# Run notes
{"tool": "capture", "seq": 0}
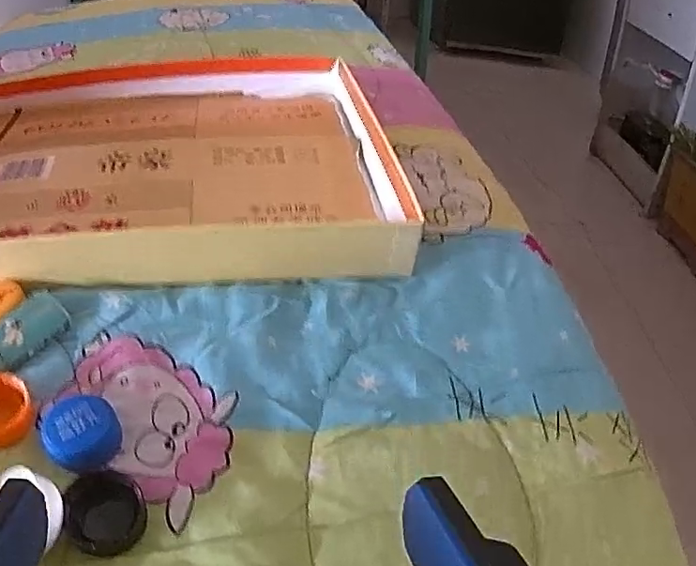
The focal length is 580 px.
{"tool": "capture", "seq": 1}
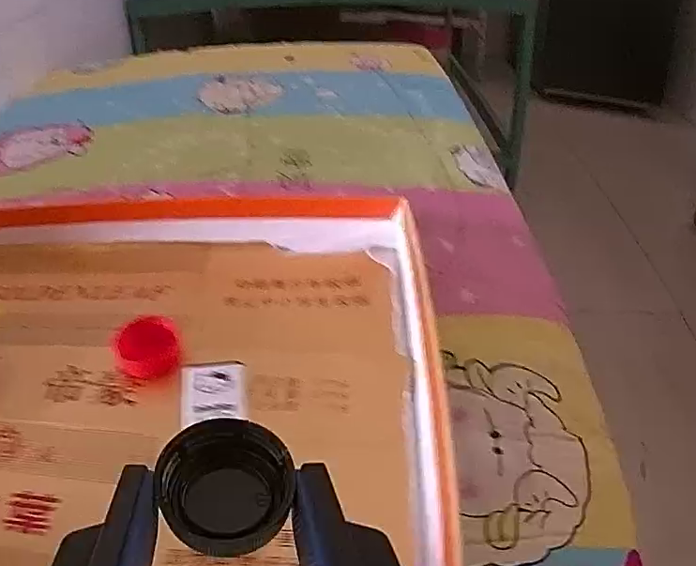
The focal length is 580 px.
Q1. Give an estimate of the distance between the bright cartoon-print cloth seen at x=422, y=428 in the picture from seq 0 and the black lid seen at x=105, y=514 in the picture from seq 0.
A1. About 122 millimeters.

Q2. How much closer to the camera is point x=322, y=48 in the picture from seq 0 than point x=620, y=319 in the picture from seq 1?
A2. 547 millimeters.

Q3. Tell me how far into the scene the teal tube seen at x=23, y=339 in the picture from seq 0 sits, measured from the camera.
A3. About 219 millimeters.

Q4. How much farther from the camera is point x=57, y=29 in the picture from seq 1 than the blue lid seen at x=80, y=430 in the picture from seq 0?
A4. 523 millimeters.

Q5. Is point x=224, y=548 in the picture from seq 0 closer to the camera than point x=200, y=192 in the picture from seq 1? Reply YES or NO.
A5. YES.

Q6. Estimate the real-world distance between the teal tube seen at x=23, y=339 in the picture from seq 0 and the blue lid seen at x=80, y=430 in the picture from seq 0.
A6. About 62 millimeters.

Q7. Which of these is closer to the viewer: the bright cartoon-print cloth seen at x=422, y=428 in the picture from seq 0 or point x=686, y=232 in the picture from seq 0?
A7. The bright cartoon-print cloth seen at x=422, y=428 in the picture from seq 0.

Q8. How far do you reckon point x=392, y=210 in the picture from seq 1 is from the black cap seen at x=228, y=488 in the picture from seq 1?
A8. About 218 millimeters.

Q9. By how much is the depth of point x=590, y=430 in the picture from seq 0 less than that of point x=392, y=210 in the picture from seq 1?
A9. 90 millimeters.

